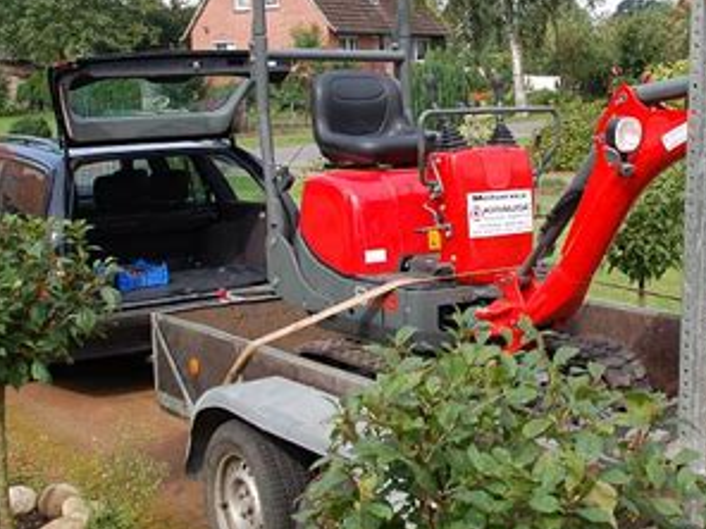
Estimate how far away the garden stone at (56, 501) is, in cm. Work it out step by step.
Edges: (69, 484), (41, 514)
Actual size ≈ 18.2 cm
Size in the image = √((69 - 41)² + (514 - 484)²) = 41 px
Focal length ≈ 1210 px
Distance = focal length × actual size / size in the image = 1210 × 18.2 / 41 = 537.1 cm
